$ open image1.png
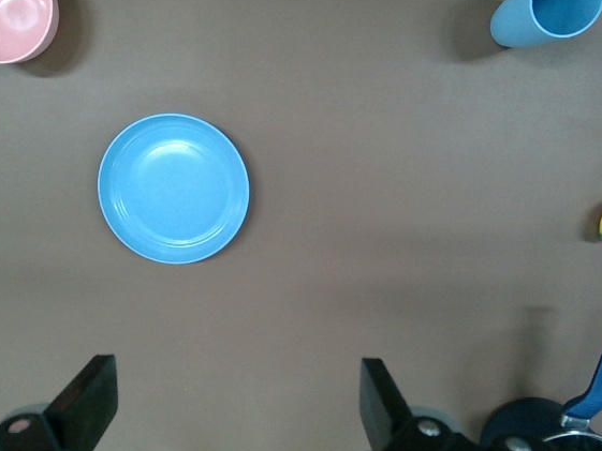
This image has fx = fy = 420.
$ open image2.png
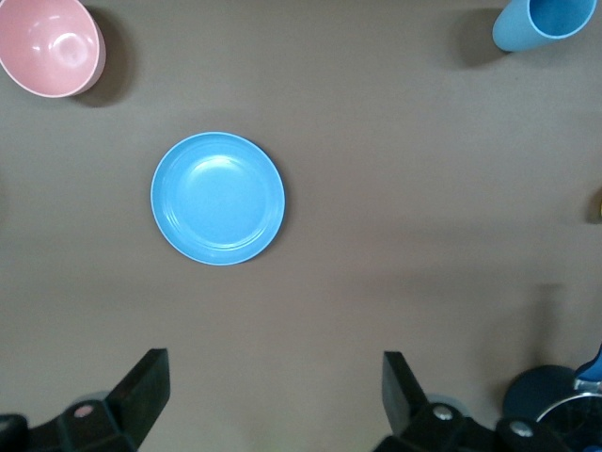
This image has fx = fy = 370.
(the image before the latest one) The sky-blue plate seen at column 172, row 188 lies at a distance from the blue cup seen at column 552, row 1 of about 51.7 cm.
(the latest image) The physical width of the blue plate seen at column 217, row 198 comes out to 20.0 cm.
